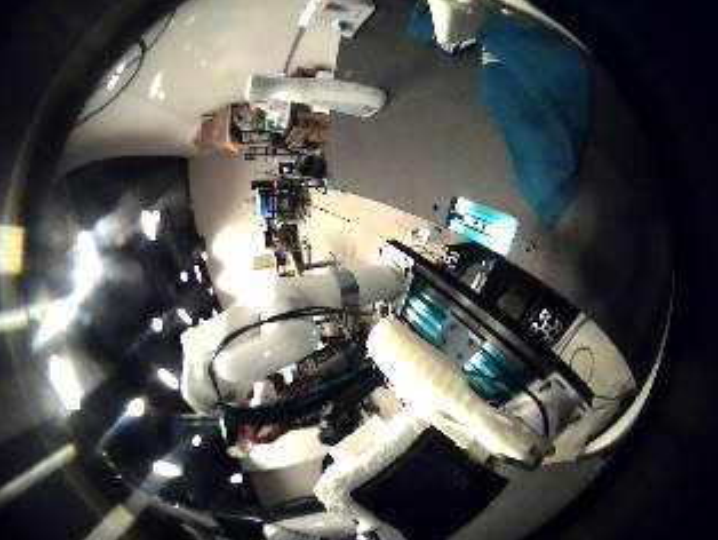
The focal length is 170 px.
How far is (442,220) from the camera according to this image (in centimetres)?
22.7

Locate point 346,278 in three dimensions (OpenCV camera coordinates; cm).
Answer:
(-2.7, 1.7, 36.9)

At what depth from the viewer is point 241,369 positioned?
221mm

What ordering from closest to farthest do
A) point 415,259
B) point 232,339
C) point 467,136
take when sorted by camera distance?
point 467,136, point 232,339, point 415,259

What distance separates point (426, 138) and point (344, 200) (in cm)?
222.6

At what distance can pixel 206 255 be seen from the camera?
15.076 ft

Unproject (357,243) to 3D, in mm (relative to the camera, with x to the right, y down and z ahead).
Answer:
(-14, -323, 2091)

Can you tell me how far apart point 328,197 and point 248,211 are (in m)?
3.611

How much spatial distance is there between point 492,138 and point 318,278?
1.220ft

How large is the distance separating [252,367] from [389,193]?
39.6 cm

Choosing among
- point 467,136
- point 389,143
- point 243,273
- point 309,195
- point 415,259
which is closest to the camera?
point 467,136

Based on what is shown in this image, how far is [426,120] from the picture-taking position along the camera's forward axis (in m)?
0.198

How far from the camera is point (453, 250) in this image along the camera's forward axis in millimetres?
346

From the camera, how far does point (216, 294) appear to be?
5.165 m

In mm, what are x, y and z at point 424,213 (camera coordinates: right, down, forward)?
(103, -88, 254)

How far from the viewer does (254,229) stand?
5011mm

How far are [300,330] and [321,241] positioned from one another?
321.6 centimetres

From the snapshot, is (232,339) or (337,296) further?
(337,296)

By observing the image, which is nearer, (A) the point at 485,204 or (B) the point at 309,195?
(A) the point at 485,204

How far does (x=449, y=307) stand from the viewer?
1.046ft

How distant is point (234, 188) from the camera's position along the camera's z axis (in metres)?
4.223

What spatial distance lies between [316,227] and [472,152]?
355.8cm

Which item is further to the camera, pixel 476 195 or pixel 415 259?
pixel 415 259
